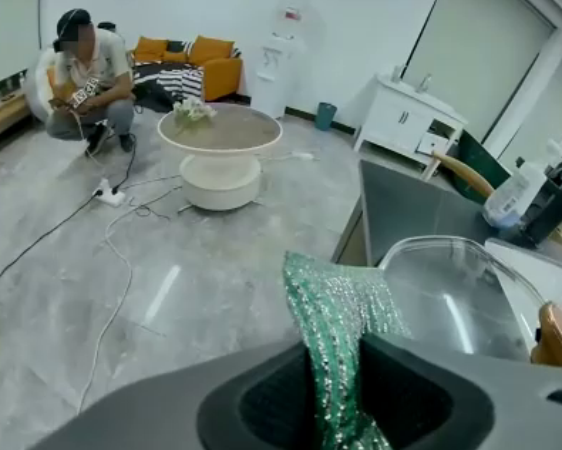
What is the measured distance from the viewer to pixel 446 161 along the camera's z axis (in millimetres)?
721

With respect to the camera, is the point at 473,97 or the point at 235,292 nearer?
the point at 235,292

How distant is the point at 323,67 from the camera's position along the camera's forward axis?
206.8 cm

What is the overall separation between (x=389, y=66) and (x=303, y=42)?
97.0cm

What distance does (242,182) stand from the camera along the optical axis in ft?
3.765

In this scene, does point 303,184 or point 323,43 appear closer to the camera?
point 303,184

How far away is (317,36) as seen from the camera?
1858 millimetres

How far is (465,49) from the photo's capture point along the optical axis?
4.649 ft

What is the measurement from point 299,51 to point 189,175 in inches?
74.75

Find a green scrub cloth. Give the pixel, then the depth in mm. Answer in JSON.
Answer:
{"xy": [346, 356], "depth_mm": 73}

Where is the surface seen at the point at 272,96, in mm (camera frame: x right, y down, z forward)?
(-141, -1352, 2120)

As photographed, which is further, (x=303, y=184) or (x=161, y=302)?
(x=303, y=184)

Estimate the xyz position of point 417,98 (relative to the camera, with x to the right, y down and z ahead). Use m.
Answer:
(1.235, -1.247, 1.603)

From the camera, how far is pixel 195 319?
0.827 metres

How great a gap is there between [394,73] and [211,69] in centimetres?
184.3

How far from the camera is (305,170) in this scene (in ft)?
5.522

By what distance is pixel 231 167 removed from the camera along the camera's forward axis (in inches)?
46.07

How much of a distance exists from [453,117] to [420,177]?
74.0 centimetres
